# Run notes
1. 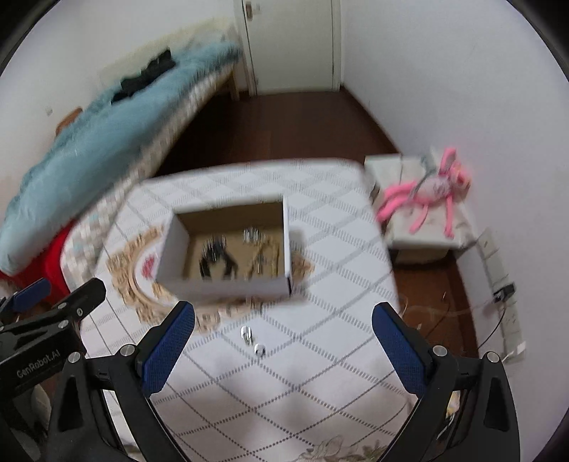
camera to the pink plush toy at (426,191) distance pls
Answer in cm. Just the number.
63.3
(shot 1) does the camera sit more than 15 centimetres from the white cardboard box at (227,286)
yes
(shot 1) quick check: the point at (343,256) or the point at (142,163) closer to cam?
point at (343,256)
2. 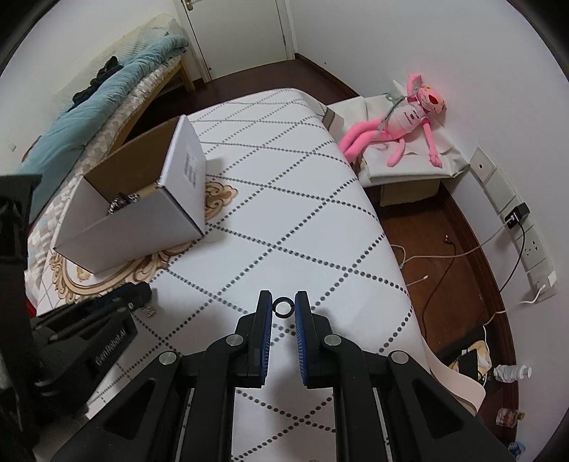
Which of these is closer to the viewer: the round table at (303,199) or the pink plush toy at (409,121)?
round table
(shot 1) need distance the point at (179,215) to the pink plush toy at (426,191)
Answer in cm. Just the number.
74.7
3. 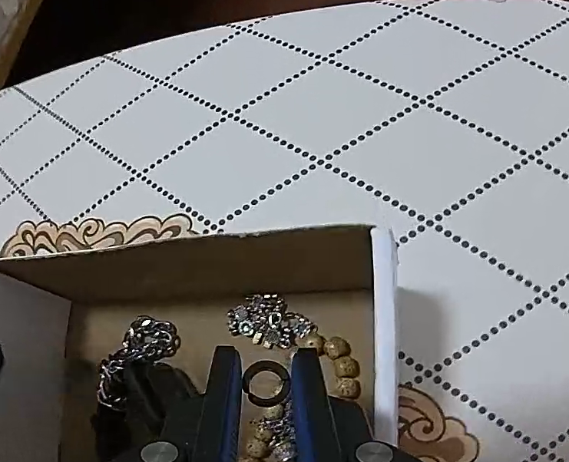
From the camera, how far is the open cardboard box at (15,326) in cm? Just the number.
19.8
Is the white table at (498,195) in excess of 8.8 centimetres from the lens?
yes
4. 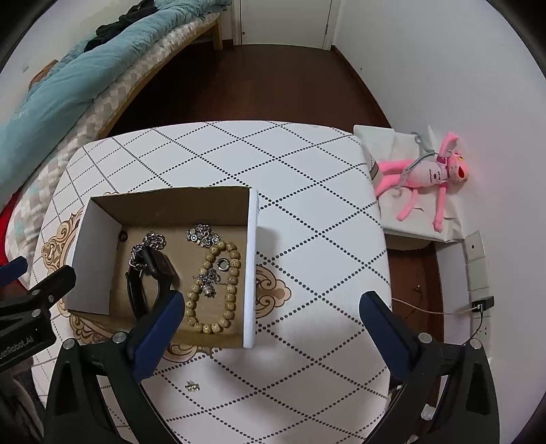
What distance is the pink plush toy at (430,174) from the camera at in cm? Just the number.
49.3
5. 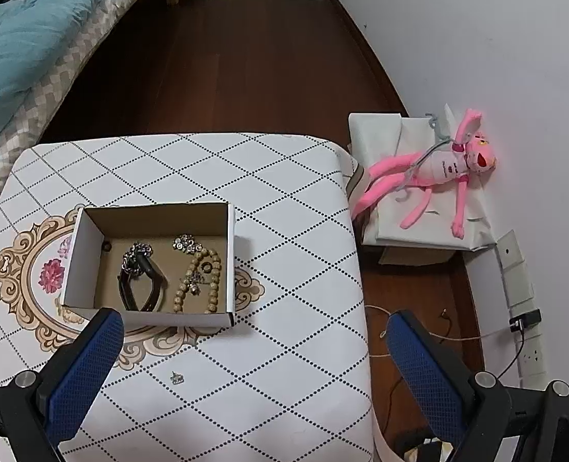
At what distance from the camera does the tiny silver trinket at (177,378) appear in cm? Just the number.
29.9
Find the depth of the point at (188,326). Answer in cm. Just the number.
32.9
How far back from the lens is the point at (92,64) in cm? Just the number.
122.0
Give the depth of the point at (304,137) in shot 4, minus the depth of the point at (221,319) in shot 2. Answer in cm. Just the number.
12.6
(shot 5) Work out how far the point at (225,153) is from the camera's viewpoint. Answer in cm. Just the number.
44.9
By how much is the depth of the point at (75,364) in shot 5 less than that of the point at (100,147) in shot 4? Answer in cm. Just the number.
20.8
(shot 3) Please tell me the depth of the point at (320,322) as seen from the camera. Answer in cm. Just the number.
20.4
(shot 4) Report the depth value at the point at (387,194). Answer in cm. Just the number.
54.1
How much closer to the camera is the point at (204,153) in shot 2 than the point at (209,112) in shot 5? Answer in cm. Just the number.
84.8
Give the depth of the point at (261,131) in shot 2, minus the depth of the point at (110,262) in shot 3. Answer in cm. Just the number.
8.2
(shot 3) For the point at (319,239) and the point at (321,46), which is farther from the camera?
point at (321,46)
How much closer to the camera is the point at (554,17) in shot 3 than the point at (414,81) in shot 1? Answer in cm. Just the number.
44.3
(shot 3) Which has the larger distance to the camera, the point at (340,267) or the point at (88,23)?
point at (88,23)
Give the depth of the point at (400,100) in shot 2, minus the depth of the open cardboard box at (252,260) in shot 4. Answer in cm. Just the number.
37.6
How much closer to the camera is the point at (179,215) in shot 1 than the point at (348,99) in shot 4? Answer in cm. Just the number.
73.2
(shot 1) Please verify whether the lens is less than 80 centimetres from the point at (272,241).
yes
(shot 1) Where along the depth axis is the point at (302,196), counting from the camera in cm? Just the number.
39.5
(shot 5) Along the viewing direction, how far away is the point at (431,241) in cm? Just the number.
69.8
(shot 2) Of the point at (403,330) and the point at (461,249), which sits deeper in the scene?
point at (461,249)
